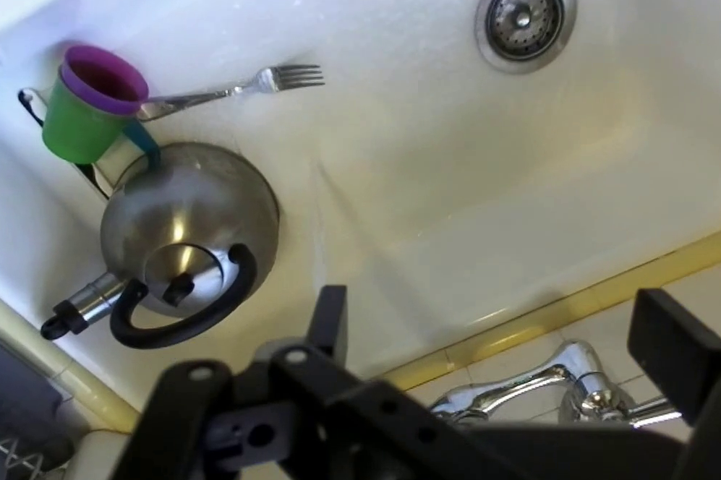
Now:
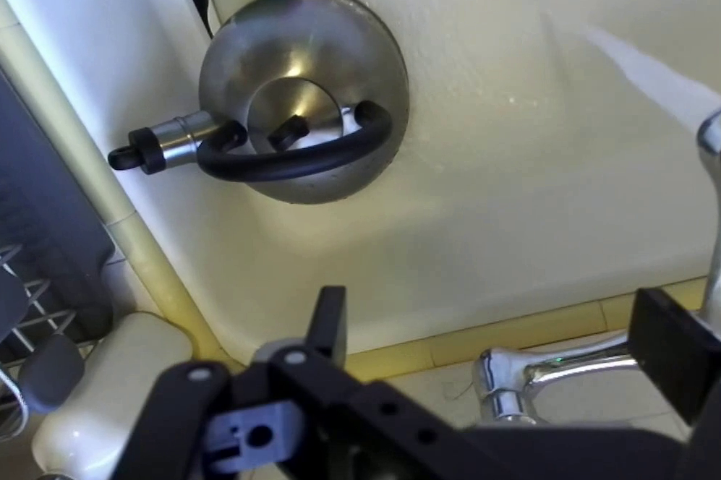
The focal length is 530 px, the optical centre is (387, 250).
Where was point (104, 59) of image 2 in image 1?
[19, 251]
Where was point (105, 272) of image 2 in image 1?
[58, 412]
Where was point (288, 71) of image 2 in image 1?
[171, 232]
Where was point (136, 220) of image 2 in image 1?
[74, 365]
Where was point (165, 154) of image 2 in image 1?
[85, 317]
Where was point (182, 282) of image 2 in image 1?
[123, 398]
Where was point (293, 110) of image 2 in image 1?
[179, 269]
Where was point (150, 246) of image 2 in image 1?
[91, 381]
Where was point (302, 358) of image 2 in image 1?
on the gripper
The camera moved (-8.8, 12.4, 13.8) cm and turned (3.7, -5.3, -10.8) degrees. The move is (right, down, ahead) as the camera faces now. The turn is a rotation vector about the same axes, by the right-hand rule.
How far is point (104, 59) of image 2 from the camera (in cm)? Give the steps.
In image 1: (19, 251)
Lens distortion: small
Without the rotation = (19, 251) rotated by (-3.7, 5.3, 10.8) degrees = (91, 223)
Shift in y = 223 - 59 = 164 px
Pixels from centre = 223 - 250 = -27 px
Depth = (focal length * move down - pixels from centre * move ahead) / shift = (530 * 12.4 - (-27) * 13.8) / 164 = (6572 - (-372.6)) / 164 = 6944.6 / 164 = 42.3 cm
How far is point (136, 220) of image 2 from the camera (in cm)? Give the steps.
In image 1: (74, 365)
Lens distortion: small
Without the rotation = (74, 365) rotated by (-3.7, 5.3, 10.8) degrees = (115, 340)
Shift in y = 340 - 220 = 120 px
Pixels from centre = 340 - 250 = 90 px
Depth = (focal length * move down - pixels from centre * move ahead) / shift = (530 * 12.4 - 90 * 13.8) / 120 = (6572 - 1242) / 120 = 5330 / 120 = 44.4 cm
